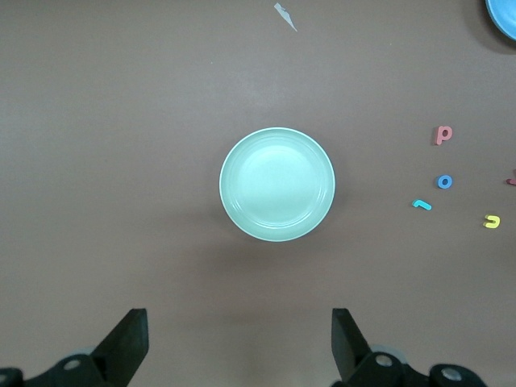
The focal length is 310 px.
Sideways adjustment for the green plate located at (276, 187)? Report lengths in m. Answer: 0.039 meters right
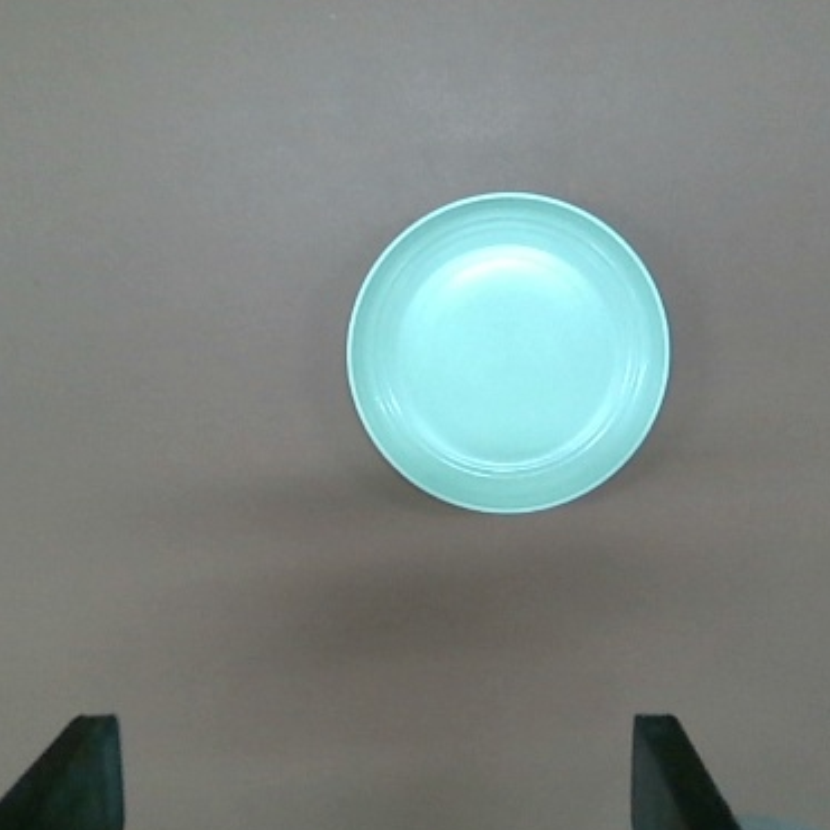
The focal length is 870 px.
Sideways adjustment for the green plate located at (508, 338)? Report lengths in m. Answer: 0.057 meters right
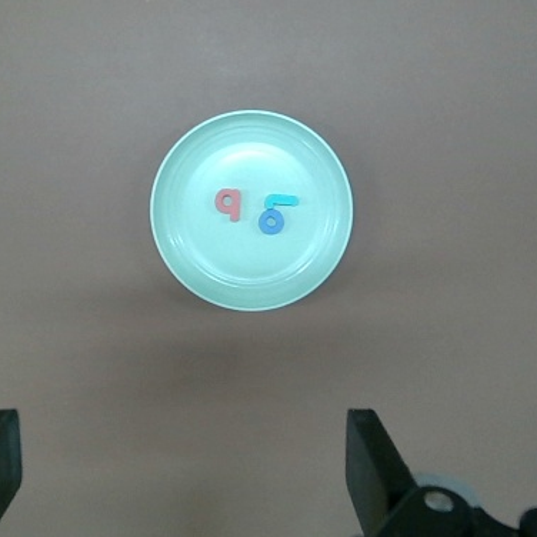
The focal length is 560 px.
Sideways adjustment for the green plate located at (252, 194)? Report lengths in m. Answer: 0.042 meters right
